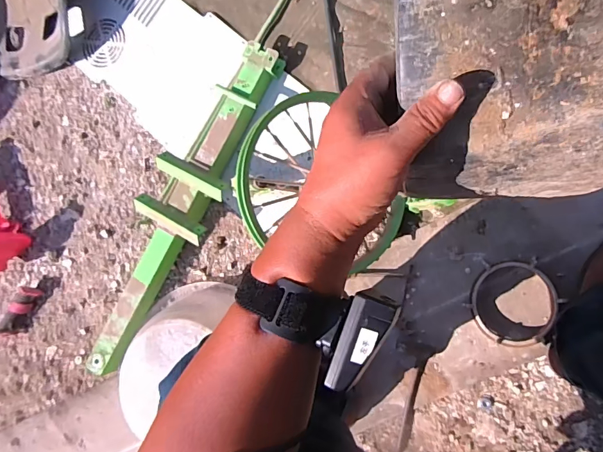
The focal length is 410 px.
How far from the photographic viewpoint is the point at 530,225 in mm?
682

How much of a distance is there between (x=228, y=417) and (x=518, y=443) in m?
0.66

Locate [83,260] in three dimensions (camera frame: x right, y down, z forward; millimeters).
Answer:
(-481, 77, 993)

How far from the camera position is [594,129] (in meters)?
0.26

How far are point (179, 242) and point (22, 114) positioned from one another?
0.51 meters

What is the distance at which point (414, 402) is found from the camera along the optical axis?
29.54 inches

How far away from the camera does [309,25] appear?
2.817ft

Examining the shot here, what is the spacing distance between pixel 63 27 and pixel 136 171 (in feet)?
1.11

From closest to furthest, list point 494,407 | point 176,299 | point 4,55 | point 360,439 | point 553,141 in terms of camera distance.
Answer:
point 553,141 < point 494,407 < point 360,439 < point 176,299 < point 4,55

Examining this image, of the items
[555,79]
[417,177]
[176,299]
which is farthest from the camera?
[176,299]

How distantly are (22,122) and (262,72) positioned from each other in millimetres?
612

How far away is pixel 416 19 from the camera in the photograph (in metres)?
0.26

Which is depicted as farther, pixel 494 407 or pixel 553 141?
pixel 494 407

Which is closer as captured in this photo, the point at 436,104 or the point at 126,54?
the point at 436,104

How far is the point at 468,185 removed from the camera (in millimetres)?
324

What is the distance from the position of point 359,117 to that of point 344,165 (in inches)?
1.31

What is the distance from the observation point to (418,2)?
255mm

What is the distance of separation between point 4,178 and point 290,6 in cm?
76.8

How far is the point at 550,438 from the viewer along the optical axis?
0.68 meters

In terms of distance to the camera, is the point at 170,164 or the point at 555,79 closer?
the point at 555,79

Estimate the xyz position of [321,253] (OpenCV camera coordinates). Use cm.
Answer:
(1.5, 1.8, 27.4)

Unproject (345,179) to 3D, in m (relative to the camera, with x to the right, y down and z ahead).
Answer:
(0.030, -0.030, 0.264)

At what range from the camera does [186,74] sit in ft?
3.05
